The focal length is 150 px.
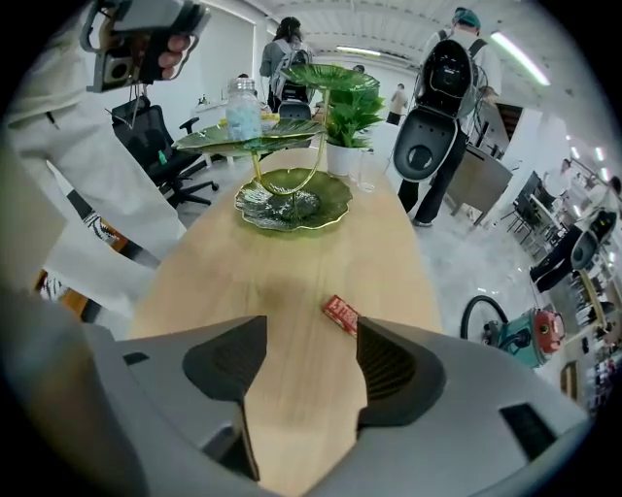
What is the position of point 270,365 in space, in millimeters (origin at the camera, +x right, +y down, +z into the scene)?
(-45, 137, 141)

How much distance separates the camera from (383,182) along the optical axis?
45.3 centimetres

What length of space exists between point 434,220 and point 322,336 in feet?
5.11

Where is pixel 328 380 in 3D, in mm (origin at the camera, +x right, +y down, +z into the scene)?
(21, 150, 133)

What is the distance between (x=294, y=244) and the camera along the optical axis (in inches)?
10.19

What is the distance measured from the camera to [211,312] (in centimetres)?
17.4

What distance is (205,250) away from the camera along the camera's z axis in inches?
9.40

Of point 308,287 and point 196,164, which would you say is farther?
point 196,164

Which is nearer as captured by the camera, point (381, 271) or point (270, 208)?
point (381, 271)

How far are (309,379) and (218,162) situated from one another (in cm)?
256.4

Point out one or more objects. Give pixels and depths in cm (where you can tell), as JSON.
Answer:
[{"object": "red packet", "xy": [340, 314], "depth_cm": 17.3}, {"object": "tray", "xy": [293, 199], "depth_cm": 32.7}, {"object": "jar", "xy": [244, 112]}]

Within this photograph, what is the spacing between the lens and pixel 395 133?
197.5 cm

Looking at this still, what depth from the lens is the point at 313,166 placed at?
0.51 m

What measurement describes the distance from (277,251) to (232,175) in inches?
67.11

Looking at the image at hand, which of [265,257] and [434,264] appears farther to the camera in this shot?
[434,264]

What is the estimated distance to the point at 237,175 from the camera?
58.09 inches

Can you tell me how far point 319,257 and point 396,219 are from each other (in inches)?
8.83

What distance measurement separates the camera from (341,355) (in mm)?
150
